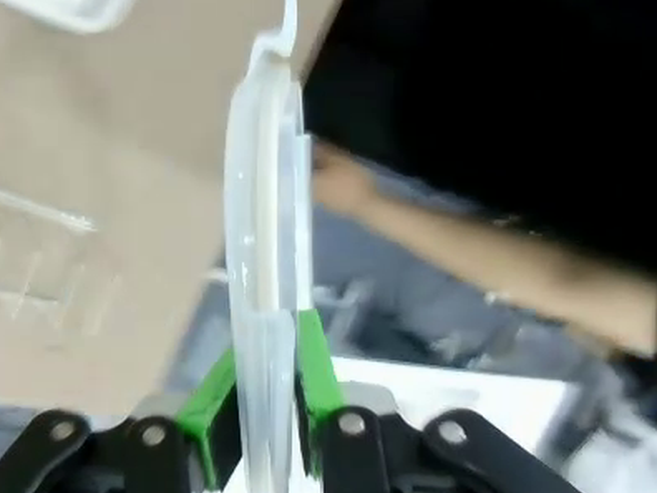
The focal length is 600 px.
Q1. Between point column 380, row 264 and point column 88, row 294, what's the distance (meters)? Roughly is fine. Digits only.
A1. 1.8

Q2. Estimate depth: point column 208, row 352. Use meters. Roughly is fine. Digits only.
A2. 1.8

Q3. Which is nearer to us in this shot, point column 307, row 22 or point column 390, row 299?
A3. point column 307, row 22

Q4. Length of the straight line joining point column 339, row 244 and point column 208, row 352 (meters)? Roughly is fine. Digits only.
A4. 0.6

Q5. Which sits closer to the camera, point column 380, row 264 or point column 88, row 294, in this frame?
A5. point column 88, row 294

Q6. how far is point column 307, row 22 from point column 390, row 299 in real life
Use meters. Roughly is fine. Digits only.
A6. 1.9

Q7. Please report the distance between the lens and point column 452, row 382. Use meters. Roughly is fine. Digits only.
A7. 1.2

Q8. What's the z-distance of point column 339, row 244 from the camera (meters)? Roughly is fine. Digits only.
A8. 2.1

